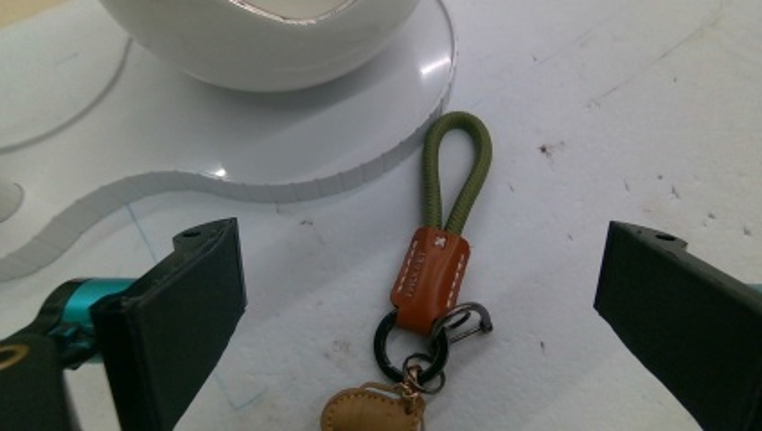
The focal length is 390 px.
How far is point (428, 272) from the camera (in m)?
0.146
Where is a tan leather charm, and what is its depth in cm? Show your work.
Pixel: (426, 284)
Opposite edges: (411, 328), (447, 233)
Size in the image = sqrt((447 - 411)**2 + (328 - 233)**2) = 102 px
True size ~ 3.9 cm
Distance from the camera = focal length * true size / size in the image = 390 * 3.9 / 102 = 14.9 cm
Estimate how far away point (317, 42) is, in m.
0.131
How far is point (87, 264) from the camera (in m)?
0.165
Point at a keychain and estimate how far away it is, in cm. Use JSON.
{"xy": [371, 408], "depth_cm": 13.0}
